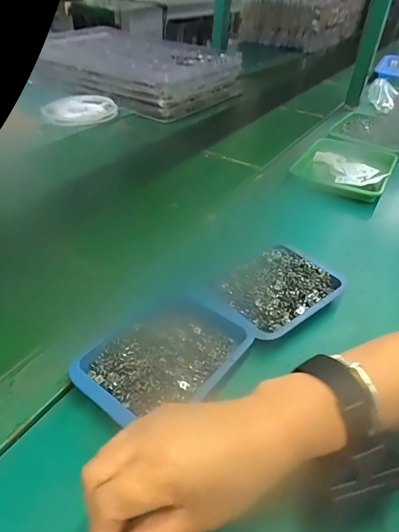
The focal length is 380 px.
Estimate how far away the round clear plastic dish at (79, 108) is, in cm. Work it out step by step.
Endpoints: (41, 110), (118, 110)
Real size: about 18.7 cm
Size in pixels = 118 - 41 = 77 px
Distance = focal length * real size / size in pixels = 380 * 18.7 / 77 = 92.3 cm
